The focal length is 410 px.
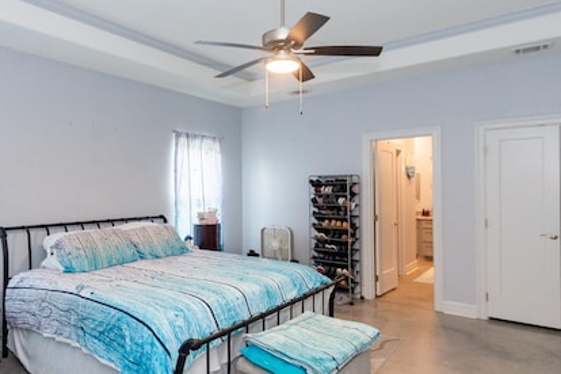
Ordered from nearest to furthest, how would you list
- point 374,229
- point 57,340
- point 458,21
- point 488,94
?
point 57,340
point 458,21
point 488,94
point 374,229

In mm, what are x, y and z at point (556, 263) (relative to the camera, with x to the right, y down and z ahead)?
(2776, 775, 4643)

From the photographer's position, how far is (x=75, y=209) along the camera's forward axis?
412cm

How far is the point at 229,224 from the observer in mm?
6359

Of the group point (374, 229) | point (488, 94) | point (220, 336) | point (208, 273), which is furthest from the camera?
point (374, 229)

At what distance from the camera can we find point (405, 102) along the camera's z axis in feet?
17.4

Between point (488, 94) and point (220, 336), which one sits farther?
point (488, 94)

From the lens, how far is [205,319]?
2.54m

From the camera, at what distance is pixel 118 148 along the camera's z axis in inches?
181

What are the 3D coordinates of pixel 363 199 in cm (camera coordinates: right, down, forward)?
(106, 16, 562)

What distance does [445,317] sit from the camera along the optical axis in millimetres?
5014

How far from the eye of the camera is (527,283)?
479cm

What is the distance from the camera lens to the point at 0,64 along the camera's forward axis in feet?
11.4

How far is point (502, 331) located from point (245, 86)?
13.8 ft

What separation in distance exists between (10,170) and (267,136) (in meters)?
3.73

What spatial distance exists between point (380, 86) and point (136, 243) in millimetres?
3624

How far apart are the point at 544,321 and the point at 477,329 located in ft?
2.27

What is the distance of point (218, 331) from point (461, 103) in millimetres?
3931

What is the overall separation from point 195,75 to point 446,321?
13.2 feet

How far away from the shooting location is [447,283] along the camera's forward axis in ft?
16.9

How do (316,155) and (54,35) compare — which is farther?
(316,155)

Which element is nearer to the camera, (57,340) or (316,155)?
(57,340)

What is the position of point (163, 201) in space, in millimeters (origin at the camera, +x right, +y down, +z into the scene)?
(-1526, 182, 5152)
